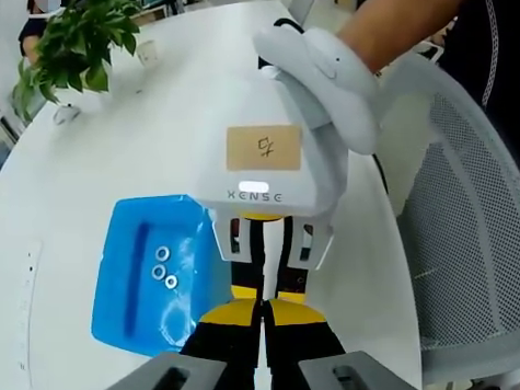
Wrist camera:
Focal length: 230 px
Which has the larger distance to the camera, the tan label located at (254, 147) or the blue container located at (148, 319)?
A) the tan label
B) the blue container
B
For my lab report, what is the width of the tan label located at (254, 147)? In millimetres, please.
15 mm
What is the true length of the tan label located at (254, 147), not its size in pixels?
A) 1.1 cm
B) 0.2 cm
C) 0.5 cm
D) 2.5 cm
D
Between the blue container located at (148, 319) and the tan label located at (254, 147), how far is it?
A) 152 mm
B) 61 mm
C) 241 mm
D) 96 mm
C
